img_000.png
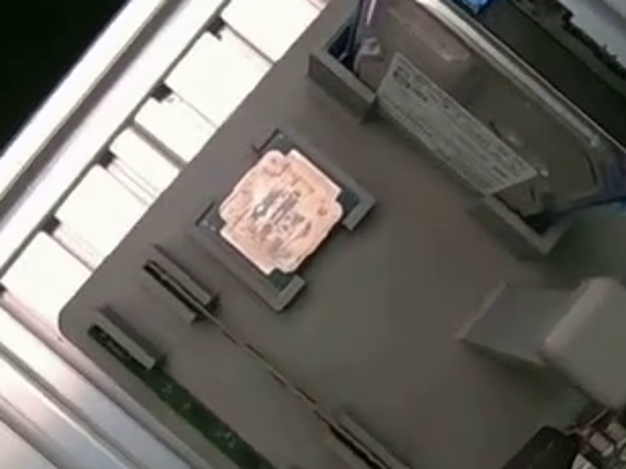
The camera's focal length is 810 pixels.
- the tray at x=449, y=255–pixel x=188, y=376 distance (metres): 0.128
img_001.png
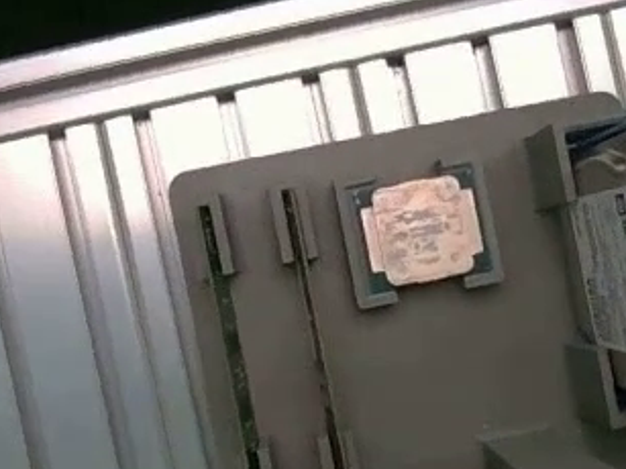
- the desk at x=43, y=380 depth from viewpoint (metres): 0.358
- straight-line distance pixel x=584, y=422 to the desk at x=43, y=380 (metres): 0.243
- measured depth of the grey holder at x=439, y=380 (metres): 0.355
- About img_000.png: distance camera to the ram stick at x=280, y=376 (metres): 0.329
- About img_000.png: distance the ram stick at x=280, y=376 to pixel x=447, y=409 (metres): 0.080
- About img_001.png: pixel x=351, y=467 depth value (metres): 0.334
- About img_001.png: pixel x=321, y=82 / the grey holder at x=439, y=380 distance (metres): 0.144
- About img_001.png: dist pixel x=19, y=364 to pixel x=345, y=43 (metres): 0.209
